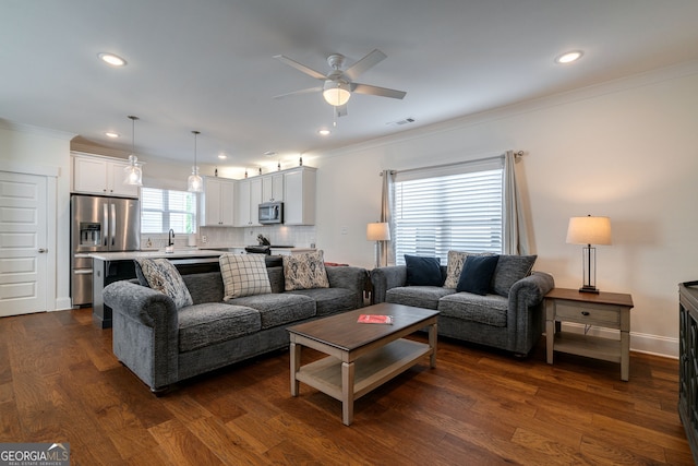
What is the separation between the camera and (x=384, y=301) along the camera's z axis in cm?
374

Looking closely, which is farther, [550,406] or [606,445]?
[550,406]

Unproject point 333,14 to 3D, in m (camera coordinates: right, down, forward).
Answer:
(-0.11, -1.50, 2.18)

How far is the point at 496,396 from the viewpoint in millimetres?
2234

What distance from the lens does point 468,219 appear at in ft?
13.8

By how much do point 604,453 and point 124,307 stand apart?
10.2 feet

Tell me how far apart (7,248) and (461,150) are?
6.31 m

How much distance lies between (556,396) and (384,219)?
3112 millimetres

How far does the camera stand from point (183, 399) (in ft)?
7.18

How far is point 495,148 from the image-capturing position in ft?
12.9

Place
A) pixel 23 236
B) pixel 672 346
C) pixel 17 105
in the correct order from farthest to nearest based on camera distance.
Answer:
pixel 23 236 > pixel 17 105 > pixel 672 346

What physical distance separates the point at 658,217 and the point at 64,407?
5002 millimetres

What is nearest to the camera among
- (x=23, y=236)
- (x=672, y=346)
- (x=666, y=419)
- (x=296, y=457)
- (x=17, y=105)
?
(x=296, y=457)

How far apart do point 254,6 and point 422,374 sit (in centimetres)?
296

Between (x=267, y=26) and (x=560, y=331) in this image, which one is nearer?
(x=267, y=26)

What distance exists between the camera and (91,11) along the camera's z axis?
2141mm

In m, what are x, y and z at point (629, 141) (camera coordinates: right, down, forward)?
(2.77, -0.90, 3.12)

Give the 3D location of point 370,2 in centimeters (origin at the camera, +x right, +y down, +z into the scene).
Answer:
(14, -150, 207)

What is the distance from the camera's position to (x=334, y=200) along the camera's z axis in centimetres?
570

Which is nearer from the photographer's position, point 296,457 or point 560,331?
point 296,457

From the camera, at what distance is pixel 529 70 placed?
2.93m

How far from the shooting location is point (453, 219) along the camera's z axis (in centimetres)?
434

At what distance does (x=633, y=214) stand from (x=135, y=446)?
4366 mm
